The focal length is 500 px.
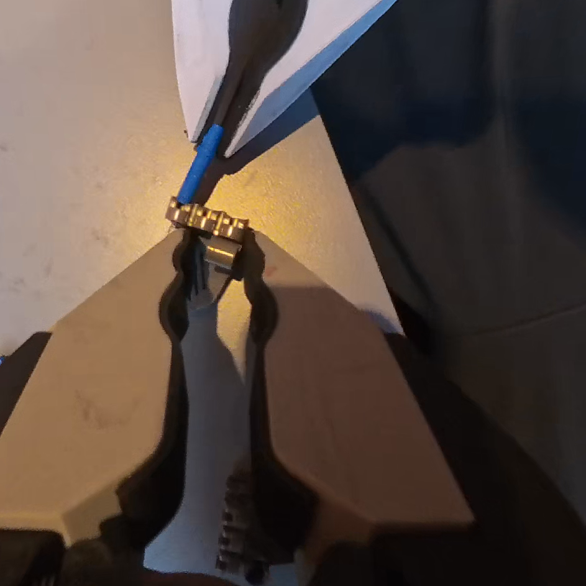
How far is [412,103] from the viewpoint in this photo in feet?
0.807

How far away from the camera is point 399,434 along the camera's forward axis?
79 mm

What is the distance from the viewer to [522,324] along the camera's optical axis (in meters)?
0.252

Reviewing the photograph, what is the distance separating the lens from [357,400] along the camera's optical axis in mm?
84

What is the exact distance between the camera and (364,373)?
8.9 cm

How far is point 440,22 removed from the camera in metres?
0.243

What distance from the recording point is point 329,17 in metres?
0.121

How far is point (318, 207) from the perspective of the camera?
0.156m

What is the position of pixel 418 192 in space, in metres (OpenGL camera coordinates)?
(0.058, 0.049, -0.253)

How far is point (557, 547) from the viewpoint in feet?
0.220
